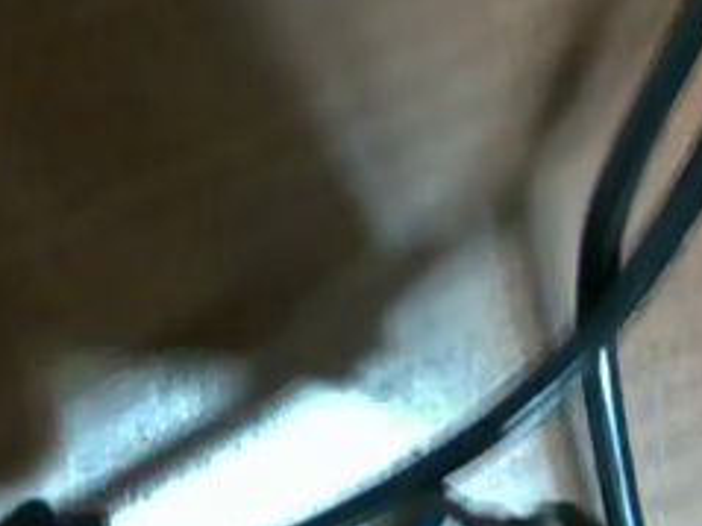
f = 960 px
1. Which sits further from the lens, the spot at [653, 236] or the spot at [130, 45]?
the spot at [653, 236]
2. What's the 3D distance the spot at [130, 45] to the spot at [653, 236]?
6.7 cm
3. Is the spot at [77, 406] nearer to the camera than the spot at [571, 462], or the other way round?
the spot at [77, 406]
